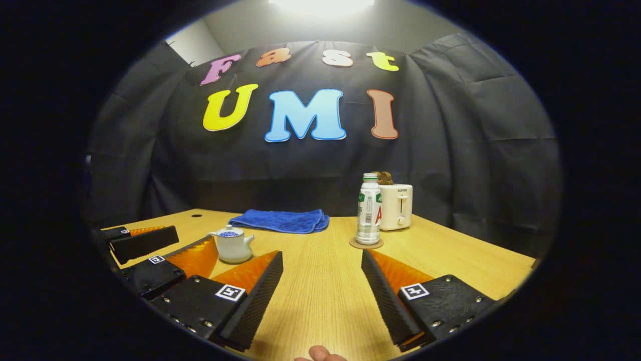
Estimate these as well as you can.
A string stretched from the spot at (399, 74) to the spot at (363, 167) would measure 29.9 in.
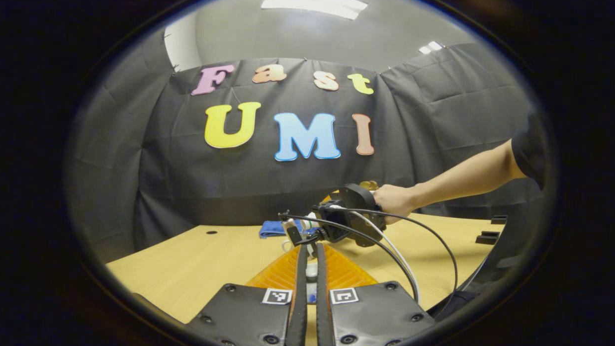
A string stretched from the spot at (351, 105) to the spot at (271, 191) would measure 37.2 in.
